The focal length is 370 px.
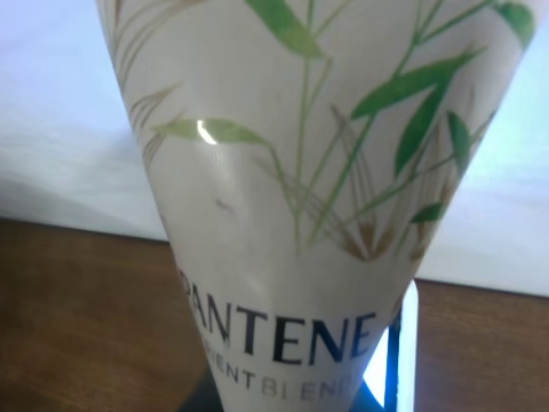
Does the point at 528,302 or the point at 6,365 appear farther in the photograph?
the point at 6,365

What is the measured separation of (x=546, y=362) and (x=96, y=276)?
0.375 m

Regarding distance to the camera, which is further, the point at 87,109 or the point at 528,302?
the point at 528,302

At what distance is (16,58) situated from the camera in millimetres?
210

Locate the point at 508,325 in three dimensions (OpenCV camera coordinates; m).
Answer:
(0.159, 0.081, 0.251)

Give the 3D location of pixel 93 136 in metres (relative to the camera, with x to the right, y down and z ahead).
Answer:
(-0.124, -0.047, 0.252)

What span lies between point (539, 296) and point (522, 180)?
12.8 cm

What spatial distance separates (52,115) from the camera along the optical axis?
246 millimetres

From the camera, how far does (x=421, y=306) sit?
0.890 feet

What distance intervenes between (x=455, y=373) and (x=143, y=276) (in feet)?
0.888

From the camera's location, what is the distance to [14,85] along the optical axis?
0.231m

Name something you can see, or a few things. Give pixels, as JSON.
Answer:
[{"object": "white Pantene tube", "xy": [301, 206]}]

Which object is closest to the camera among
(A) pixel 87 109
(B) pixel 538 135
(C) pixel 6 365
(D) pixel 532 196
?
(B) pixel 538 135

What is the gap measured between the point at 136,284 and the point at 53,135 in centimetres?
15.3

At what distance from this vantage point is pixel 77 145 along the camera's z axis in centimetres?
26.8

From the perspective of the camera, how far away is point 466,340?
0.251 m

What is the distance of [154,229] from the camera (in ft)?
1.164

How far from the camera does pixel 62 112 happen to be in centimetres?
24.0
